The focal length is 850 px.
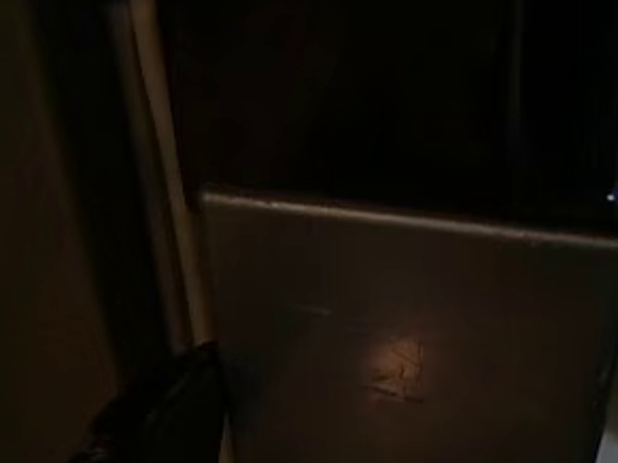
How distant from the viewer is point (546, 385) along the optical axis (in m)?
0.094

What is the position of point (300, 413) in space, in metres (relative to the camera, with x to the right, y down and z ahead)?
(-0.001, 0.023, 0.105)

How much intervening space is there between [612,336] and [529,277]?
1.2cm

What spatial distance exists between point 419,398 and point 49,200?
0.050 m

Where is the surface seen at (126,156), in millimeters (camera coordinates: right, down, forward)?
(-21, -8, 101)

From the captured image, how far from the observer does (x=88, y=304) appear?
112mm

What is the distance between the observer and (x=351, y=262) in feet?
0.297

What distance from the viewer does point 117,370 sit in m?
0.117

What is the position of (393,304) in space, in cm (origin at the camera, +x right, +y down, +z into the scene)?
(1.0, 0.8, 9.3)

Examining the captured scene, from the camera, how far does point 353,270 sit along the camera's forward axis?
0.091 meters

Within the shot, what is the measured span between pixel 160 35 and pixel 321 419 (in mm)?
49

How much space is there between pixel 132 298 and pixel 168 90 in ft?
0.092

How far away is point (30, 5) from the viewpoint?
0.289 ft

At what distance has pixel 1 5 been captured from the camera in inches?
3.49

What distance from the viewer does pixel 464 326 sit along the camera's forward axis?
3.61 inches

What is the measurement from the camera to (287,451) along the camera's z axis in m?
0.110
